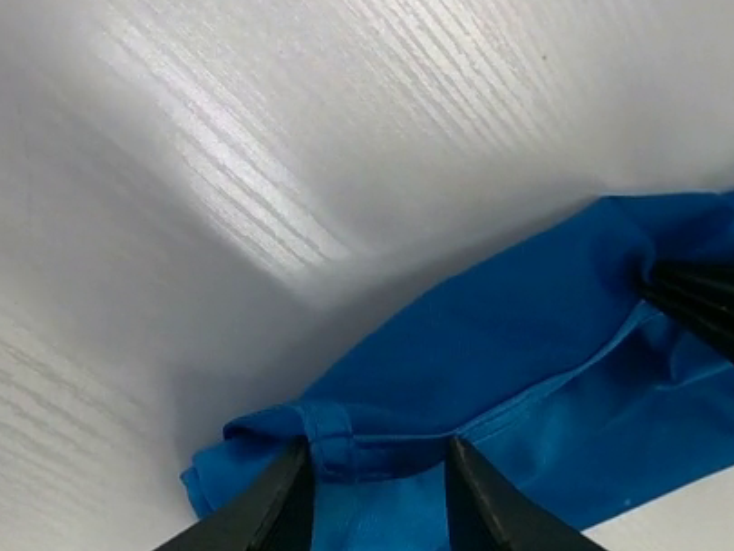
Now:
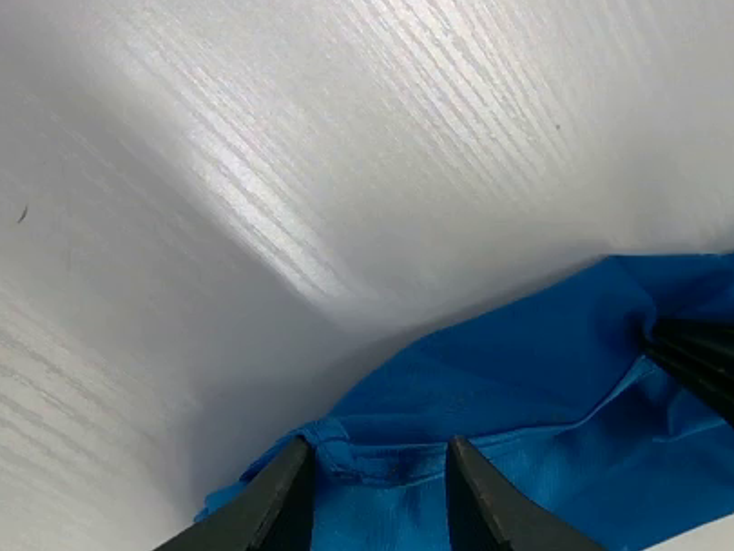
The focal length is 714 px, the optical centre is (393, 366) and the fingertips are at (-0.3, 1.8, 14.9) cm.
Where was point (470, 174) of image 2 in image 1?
[453, 110]
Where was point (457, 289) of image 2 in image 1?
[445, 234]
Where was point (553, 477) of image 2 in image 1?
[557, 424]
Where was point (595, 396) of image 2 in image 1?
[596, 342]
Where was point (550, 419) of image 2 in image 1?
[552, 370]
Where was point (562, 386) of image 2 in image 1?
[558, 330]
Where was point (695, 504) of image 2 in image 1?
[699, 455]
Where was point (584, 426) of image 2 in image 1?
[586, 372]
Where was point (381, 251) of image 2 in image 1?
[365, 199]
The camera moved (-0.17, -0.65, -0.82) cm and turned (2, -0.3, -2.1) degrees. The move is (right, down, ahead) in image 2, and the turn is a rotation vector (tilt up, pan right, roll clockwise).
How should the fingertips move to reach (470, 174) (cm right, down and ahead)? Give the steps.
In image 1: (453, 110)
Lens distortion: small
Corrected for the turn = (453, 110) rotated by (-2, 0.3, 2.1) degrees = (465, 140)
Disparity in y = 140 - 174 = -34 px
Pixels from centre = 140 - 366 = -226 px
Depth = (focal length * move down - pixels from centre * move ahead) / disparity = (714 * (-0.65) - (-226) * (-0.82)) / (-34) = (-464.1 - 185.32) / (-34) = -649.42 / (-34) = 19.1 cm
Right of the camera = (x - centre x) * depth / focal length = (470 - 393) * 19.1 / 714 = 2.1 cm
Down from the camera = (y - centre y) * depth / focal length = (174 - 366) * 19.1 / 714 = -5.1 cm
Offset = (right, down, depth) - fingertips = (2.1, -5.1, 19.1) - (-0.3, 1.8, 14.9) = (2.4, -6.9, 4.2) cm
Between the fingers? no
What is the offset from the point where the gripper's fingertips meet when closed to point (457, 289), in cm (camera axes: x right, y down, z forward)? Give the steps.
In image 1: (445, 234)
Lens distortion: small
Corrected for the turn = (445, 234) rotated by (-2, 0.3, 2.1) degrees = (453, 262)
Disparity in y = 262 - 289 = -27 px
Pixels from centre = 262 - 366 = -104 px
Depth = (focal length * move down - pixels from centre * move ahead) / disparity = (714 * (-0.65) - (-104) * (-0.82)) / (-27) = (-464.1 - 85.28) / (-27) = -549.38 / (-27) = 20.3 cm
Right of the camera = (x - centre x) * depth / focal length = (457 - 393) * 20.3 / 714 = 1.8 cm
Down from the camera = (y - centre y) * depth / focal length = (289 - 366) * 20.3 / 714 = -2.2 cm
Offset = (right, down, depth) - fingertips = (1.8, -2.2, 20.3) - (-0.3, 1.8, 14.9) = (2.1, -4.0, 5.4) cm
Between the fingers? no
